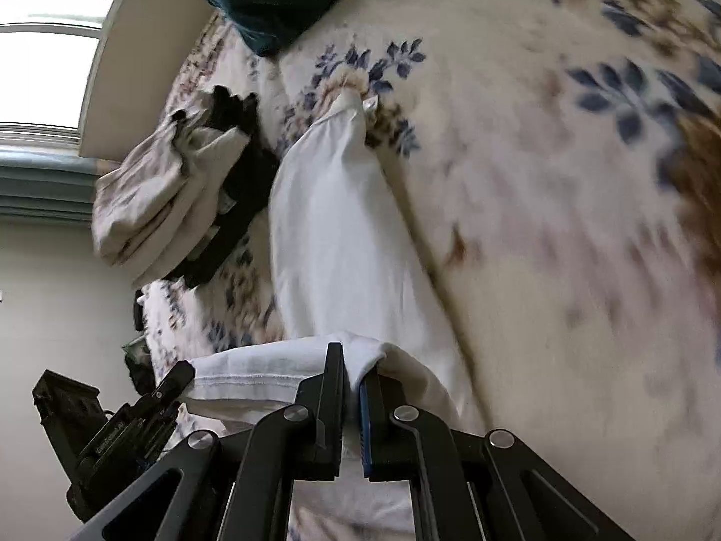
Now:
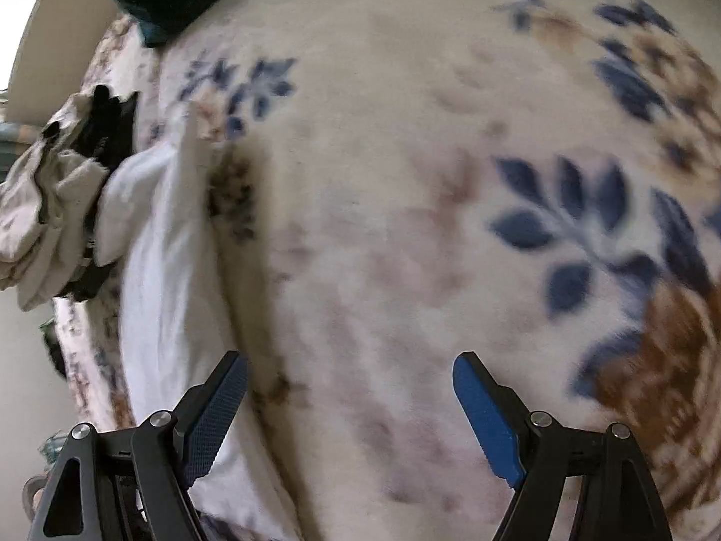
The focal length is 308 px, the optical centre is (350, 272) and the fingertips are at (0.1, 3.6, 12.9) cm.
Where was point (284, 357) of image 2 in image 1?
[457, 219]
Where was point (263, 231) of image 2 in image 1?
[425, 143]
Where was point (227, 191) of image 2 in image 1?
[384, 128]
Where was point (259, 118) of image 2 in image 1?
[403, 77]
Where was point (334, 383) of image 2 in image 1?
[503, 223]
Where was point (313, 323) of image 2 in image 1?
[479, 187]
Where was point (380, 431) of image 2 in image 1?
[547, 254]
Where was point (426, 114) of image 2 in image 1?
[521, 56]
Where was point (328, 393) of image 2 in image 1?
[499, 237]
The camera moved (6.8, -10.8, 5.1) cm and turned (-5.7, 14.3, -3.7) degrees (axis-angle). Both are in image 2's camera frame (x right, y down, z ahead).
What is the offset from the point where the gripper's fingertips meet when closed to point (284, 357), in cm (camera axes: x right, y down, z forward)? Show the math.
Match in image 1: (457, 219)
Lens distortion: small
With the camera's turn undone = (457, 219) rotated by (5.7, -14.3, 3.7) degrees = (381, 195)
Parallax in y = 195 - 357 = -162 px
Pixels from centre = 195 - 272 = -77 px
Depth = (focal length * move down - pixels from centre * move ahead) / parallax = (308 * (-10.8) - (-77) * 5.1) / (-162) = (-3326.4 - (-392.7)) / (-162) = -2933.7 / (-162) = 18.1 cm
Right of the camera ~ -4.1 cm
Down from the camera ~ 5.2 cm
Offset = (right, down, depth) - fingertips = (-4.1, 5.2, 18.1) - (0.1, 3.6, 12.9) = (-4.2, 1.6, 5.2) cm
Between the fingers? no
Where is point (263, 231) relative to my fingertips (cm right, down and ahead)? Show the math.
Match in image 1: (425, 143)
Lens distortion: too large to triangulate
Depth ~ 19.0 cm
Right of the camera ~ -5.5 cm
Down from the camera ~ -2.6 cm
Offset = (right, down, depth) - fingertips = (-5.5, -2.6, 19.0) - (0.1, 3.6, 12.9) = (-5.6, -6.2, 6.1) cm
Between the fingers? no
